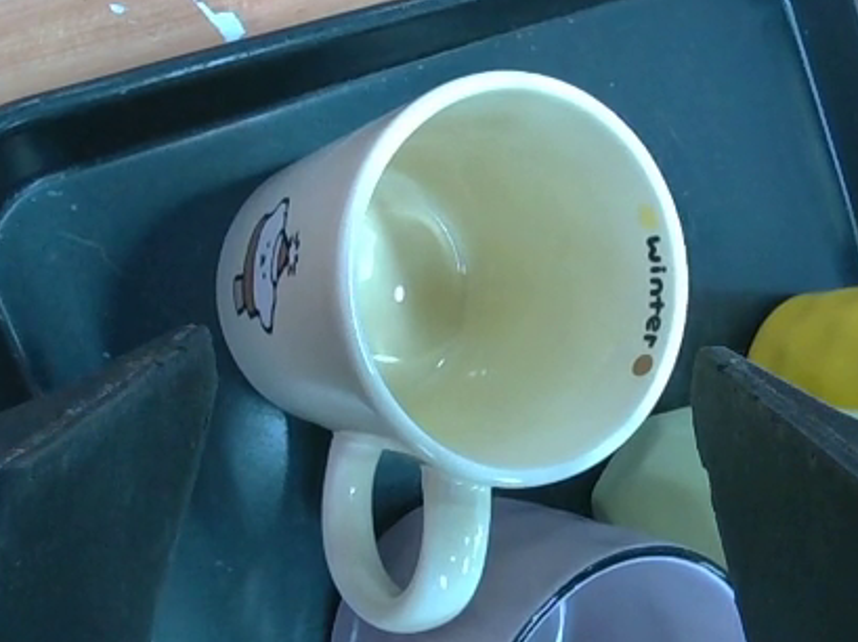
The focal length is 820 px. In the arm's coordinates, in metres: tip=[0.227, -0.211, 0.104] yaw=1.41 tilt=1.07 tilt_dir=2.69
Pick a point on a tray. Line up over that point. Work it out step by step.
Tray: at (59, 229)
Where the gripper would land: (296, 352)
Error right in the image ≈ -0.063 m
Error up in the image ≈ 0.029 m
Image right, in the arm's axes = (cos(yaw), sin(yaw)) = (cos(1.41), sin(1.41)) = (0.160, 0.987)
Image up, in the arm's axes = (-sin(yaw), cos(yaw)) = (-0.987, 0.160)
Move = error right · image right + error up · image up = -0.063 · (0.160, 0.987) + 0.029 · (-0.987, 0.160) = (-0.039, -0.058) m
Goal = tip + move = (0.227, -0.211) + (-0.039, -0.058) = (0.188, -0.269) m
Length of the move = √((-0.039)² + (-0.058)²) = 0.070 m
Lined up before the move (within 0.02 m)? 0.070 ≥ 0.02, so no
